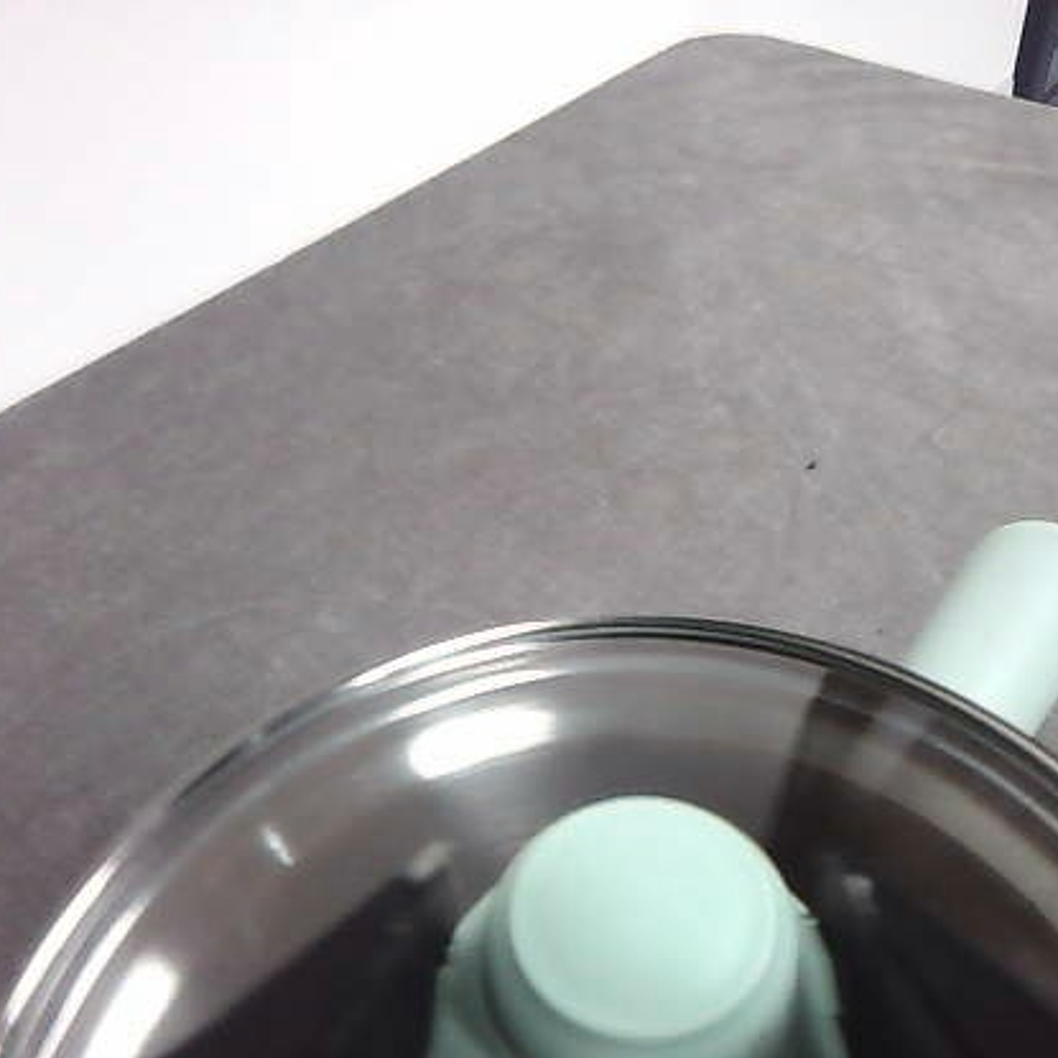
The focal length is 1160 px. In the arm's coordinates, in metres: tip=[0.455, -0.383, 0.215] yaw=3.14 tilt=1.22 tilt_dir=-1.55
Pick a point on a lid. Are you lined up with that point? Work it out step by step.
Lid: pixel (483, 738)
Spot straight below the gripper: (645, 891)
Offset right in the picture: about -0.029 m
Offset up in the picture: about 0.057 m
Picture right, in the arm's axes = (cos(yaw), sin(yaw)) = (cos(3.14), sin(3.14)) = (-1.000, 0.002)
Picture up, in the arm's axes = (-sin(yaw), cos(yaw)) = (-0.002, -1.000)
Move = offset right * picture right + offset up * picture up = -0.029 * (-1.000, 0.002) + 0.057 * (-0.002, -1.000) = (0.029, -0.057) m
New position = tip + move = (0.455, -0.383) + (0.029, -0.057) = (0.484, -0.440) m
Distance to move = sqrt(0.029^2 + (-0.057)^2) = 0.064 m
Lined up (within 0.02 m)? 0.064 >= 0.02, so no
